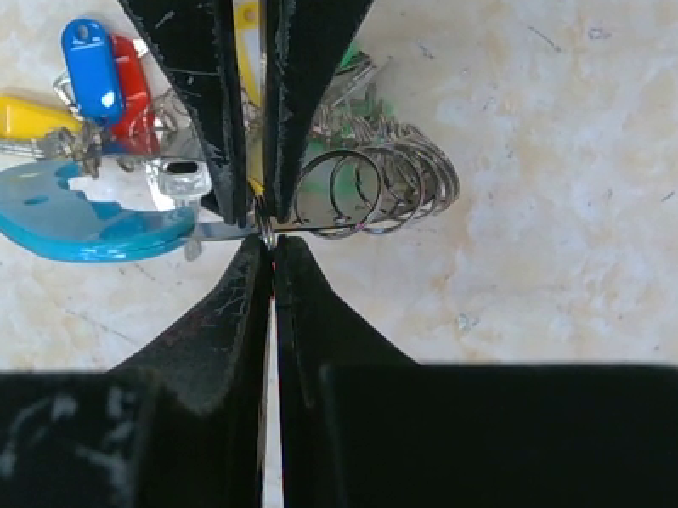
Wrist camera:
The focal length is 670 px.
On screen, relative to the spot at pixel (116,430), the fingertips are higher.
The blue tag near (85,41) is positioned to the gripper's left.
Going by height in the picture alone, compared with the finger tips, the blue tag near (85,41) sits higher.
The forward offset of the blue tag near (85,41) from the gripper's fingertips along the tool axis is 14.6 centimetres.
